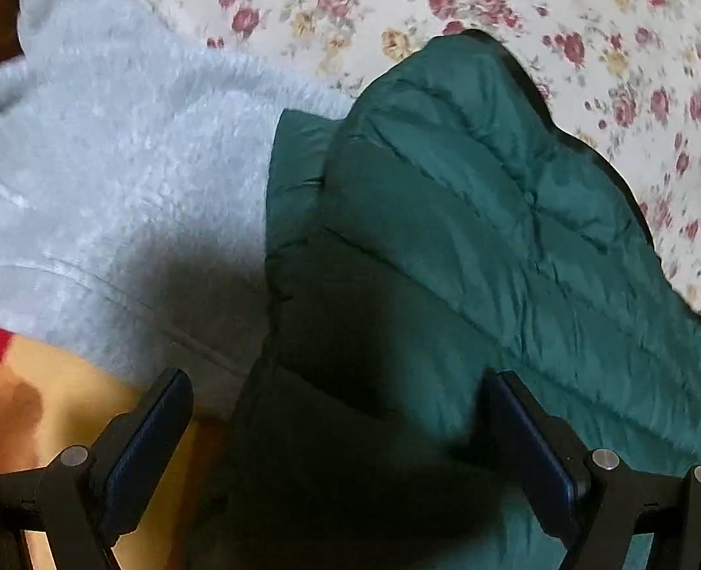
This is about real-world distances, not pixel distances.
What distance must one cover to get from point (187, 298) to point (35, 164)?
118 mm

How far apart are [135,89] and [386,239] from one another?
0.542 feet

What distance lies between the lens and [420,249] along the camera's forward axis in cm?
12.4

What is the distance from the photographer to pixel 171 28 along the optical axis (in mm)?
220

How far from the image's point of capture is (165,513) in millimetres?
116

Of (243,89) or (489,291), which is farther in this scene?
(243,89)

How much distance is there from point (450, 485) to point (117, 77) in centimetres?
24.2

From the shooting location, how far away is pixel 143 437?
0.08 meters

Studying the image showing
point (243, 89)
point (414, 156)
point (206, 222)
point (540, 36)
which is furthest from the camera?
point (540, 36)

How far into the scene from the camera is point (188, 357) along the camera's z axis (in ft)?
0.48

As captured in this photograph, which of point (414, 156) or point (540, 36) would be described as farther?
point (540, 36)

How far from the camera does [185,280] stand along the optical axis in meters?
0.15

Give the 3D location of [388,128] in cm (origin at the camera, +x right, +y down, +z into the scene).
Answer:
(1.5, -5.9, 14.4)

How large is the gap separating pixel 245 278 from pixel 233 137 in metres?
0.07

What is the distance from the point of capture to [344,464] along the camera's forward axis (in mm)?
93

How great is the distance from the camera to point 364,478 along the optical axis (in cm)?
9.2

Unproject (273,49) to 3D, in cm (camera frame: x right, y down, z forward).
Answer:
(-5.2, -16.0, 23.5)

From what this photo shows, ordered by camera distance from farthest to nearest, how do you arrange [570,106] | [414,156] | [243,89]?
[570,106], [243,89], [414,156]

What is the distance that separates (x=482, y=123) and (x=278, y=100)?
11.9 centimetres

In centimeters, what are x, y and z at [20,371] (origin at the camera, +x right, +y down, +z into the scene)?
(-12.8, 3.5, 11.4)

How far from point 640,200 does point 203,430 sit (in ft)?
1.25

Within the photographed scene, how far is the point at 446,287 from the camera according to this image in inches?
4.84

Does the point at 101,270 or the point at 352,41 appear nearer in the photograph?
the point at 101,270
